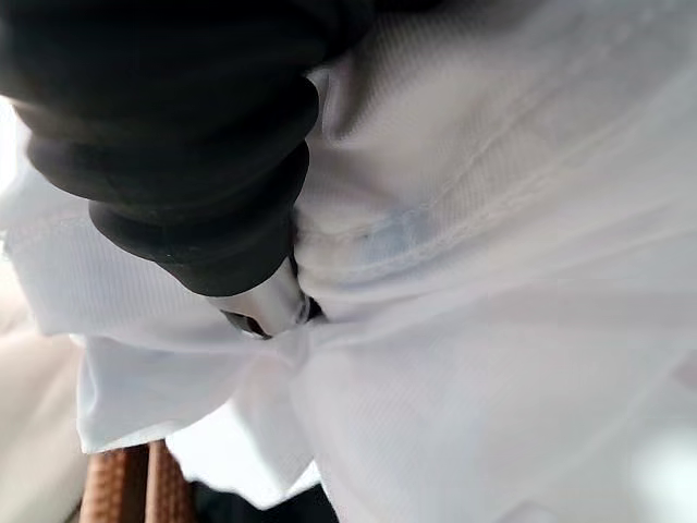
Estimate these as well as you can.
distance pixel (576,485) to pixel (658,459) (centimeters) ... 2.7
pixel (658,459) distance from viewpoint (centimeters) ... 10.8
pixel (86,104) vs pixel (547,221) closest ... pixel (86,104)
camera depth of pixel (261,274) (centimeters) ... 7.3
